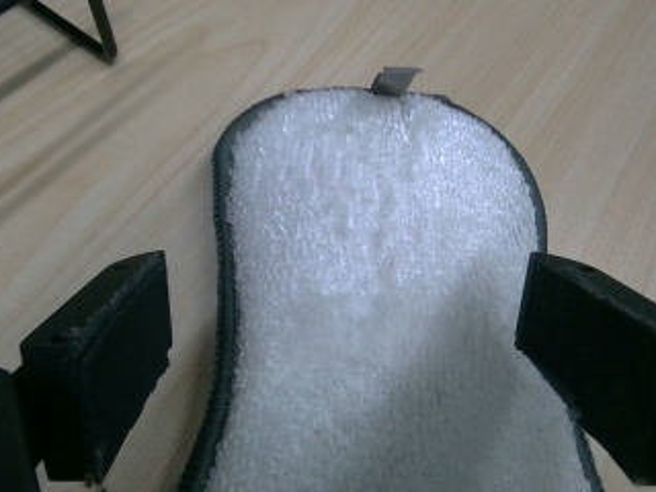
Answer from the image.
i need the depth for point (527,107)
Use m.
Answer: About 0.168 m from the camera.
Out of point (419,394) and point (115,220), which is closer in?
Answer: Point (419,394) is closer.
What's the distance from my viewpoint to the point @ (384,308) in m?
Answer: That's 0.103 m.
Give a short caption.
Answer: A fuzzy white pad with dark edging lies on a wood-grain surface between two black gripper fingers.
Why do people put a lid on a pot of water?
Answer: A lid traps heat, so the water boils faster.
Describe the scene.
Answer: A fuzzy, whitish pad with a dark stitched border and a small grey tab rests on a light wood-grain surface. Black gripper fingers are on either side of it, and part of a thin black bent bar shows in the top left corner.
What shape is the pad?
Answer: Rounded end, narrowing toward the middle
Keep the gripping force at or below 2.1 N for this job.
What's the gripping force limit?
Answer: The gripping force limit is 2.1 N.
